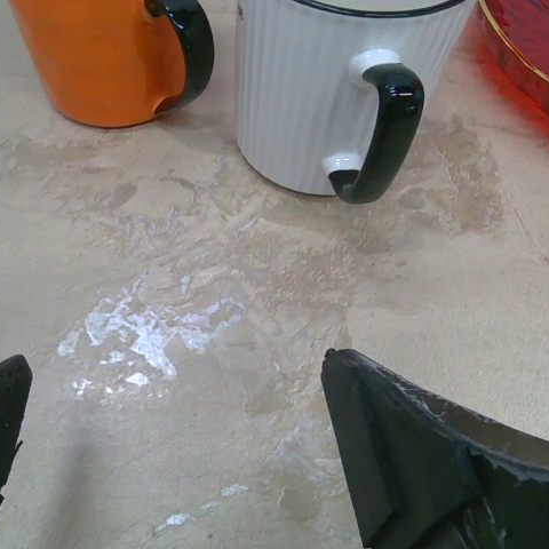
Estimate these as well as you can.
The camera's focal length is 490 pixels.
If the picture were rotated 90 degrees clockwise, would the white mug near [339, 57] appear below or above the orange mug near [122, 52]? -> below
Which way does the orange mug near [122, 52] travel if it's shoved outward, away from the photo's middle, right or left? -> left
